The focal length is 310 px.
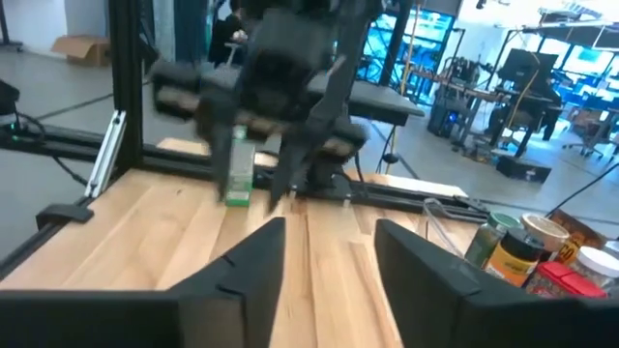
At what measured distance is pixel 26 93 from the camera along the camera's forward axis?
3.172 meters

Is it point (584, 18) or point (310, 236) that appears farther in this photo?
point (584, 18)

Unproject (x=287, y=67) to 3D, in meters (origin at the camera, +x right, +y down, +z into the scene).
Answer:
(-0.015, -0.083, 0.238)

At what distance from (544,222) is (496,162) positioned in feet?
13.888

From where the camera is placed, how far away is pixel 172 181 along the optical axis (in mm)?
576

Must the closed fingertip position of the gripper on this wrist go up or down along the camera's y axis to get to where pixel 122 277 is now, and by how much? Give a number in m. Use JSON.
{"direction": "down", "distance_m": 0.099}

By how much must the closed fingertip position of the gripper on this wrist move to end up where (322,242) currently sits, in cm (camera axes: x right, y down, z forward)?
(1.4, 8.6, 38.7)

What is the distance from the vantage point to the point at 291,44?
226 millimetres

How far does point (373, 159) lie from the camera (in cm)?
323.7

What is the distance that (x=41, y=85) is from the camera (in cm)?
347.6

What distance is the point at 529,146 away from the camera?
4589mm

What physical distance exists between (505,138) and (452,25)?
71.26 inches

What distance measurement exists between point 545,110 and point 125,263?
4.740m

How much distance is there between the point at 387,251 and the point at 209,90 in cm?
20.5

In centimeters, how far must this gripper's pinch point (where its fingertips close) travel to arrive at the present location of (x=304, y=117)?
17.9

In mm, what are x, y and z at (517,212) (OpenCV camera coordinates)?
(1993, 345, 2943)

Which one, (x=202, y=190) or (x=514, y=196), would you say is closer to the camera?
(x=202, y=190)

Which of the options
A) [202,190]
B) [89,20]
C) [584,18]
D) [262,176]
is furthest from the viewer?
[89,20]

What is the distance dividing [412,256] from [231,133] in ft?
0.651

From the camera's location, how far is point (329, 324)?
35.6 centimetres

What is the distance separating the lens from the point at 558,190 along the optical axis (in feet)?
12.147

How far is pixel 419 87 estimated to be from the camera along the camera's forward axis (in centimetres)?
485.7

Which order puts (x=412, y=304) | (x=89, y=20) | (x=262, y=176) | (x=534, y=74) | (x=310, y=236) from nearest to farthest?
(x=412, y=304)
(x=310, y=236)
(x=262, y=176)
(x=534, y=74)
(x=89, y=20)

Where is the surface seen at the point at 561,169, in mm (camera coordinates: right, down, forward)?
(3634, -87, 4438)

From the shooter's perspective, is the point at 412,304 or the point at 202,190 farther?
the point at 202,190

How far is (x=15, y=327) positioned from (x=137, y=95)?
582 mm

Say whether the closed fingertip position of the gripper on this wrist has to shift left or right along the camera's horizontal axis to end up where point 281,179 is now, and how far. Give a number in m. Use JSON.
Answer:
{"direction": "left", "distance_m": 0.030}
